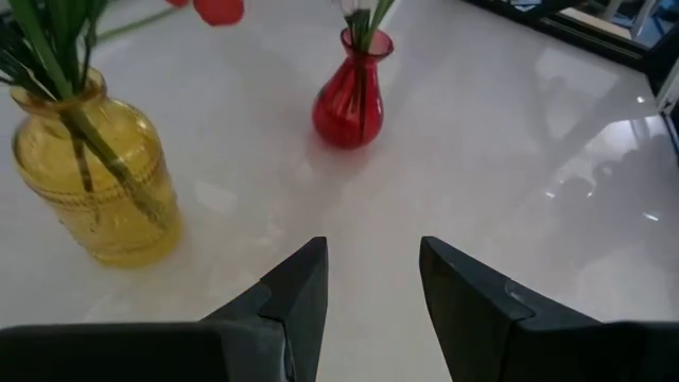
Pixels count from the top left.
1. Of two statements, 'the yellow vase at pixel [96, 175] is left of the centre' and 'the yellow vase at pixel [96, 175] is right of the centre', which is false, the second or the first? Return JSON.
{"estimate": "the second"}
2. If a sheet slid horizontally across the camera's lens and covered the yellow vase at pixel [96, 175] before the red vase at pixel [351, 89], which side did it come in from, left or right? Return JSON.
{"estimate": "left"}
